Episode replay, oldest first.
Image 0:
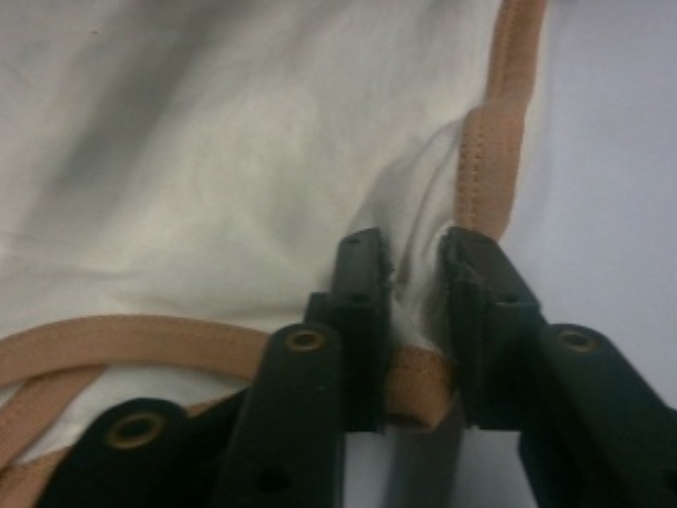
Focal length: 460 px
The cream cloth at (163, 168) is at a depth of 116 millimeters.
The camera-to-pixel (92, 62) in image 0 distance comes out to 155 millimeters.
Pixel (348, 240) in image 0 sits 97 millimeters from the camera.
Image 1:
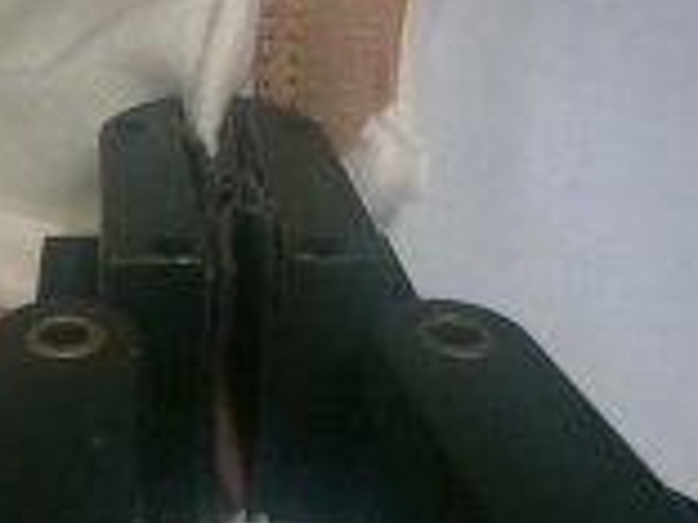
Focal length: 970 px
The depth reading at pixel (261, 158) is 95 millimeters.
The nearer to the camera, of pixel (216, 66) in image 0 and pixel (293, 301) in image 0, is pixel (293, 301) in image 0.
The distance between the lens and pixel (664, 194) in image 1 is 158 millimeters.
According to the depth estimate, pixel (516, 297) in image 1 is 151 millimeters from the camera.
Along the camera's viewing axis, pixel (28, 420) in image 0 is 92 millimeters out.
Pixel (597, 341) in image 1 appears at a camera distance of 150 millimeters.
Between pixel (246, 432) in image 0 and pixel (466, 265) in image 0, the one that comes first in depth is pixel (246, 432) in image 0.
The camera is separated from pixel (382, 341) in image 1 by 76 millimeters.
